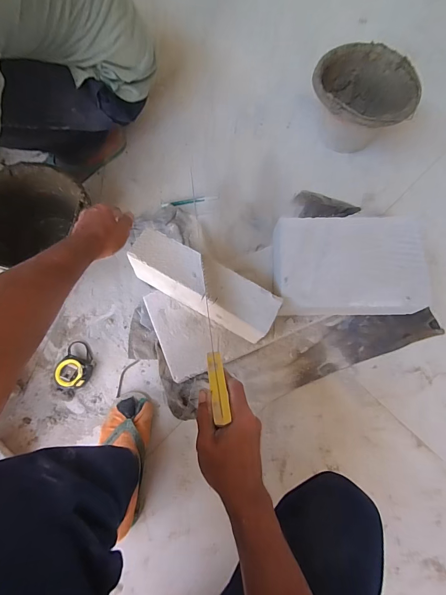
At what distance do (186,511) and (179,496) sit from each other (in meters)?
0.031

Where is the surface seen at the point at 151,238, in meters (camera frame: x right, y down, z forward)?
(-0.136, -0.113, 0.621)

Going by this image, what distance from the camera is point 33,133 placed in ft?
2.328

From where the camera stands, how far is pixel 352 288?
2.057 feet

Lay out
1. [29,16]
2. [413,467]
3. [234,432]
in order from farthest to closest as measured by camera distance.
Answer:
1. [413,467]
2. [29,16]
3. [234,432]

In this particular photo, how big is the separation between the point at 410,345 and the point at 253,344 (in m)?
0.386

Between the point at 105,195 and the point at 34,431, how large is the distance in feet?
1.924

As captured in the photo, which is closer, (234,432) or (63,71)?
(234,432)

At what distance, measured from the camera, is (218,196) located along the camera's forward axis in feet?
2.777

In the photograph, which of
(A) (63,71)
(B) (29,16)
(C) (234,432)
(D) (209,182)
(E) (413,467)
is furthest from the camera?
(D) (209,182)

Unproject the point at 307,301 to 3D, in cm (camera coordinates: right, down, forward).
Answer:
(16.4, 0.8, 62.9)

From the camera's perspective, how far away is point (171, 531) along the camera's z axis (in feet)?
2.148

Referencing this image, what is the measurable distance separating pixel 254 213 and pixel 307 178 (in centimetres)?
19.6

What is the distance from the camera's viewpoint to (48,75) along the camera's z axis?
587mm

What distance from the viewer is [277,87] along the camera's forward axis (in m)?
0.957

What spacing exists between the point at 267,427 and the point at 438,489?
372 mm

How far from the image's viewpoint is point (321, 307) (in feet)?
2.066

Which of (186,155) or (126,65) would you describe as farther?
(186,155)

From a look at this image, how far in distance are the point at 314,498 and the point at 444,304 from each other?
58.0 centimetres

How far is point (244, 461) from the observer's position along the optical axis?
37.0 centimetres

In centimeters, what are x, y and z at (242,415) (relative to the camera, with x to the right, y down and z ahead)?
(2.3, 14.4, 39.5)

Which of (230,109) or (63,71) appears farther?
(230,109)

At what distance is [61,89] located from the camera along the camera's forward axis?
24.25 inches
